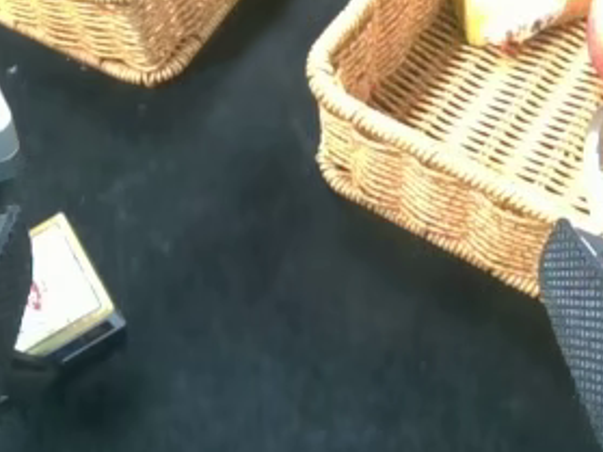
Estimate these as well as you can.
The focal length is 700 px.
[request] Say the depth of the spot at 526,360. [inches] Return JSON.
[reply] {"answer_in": 11.6}
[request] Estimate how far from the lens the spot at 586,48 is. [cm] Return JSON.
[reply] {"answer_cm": 36.1}
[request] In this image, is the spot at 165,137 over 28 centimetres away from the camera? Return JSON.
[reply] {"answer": true}
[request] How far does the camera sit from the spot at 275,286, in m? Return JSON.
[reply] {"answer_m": 0.321}
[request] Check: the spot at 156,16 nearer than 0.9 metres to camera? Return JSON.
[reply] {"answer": true}
